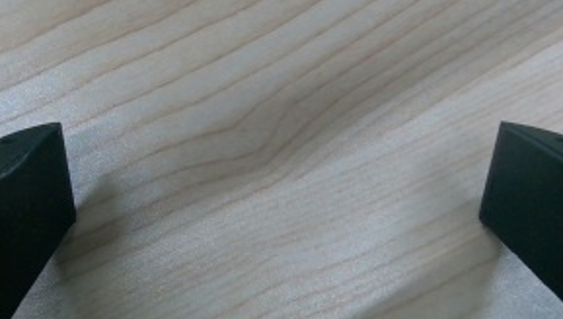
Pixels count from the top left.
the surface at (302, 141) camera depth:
14 centimeters
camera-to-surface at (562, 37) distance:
17 centimeters
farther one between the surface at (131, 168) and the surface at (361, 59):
The surface at (361, 59)
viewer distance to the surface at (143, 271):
12 centimeters
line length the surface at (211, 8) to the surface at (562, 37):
13 centimeters
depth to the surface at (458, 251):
13 centimeters
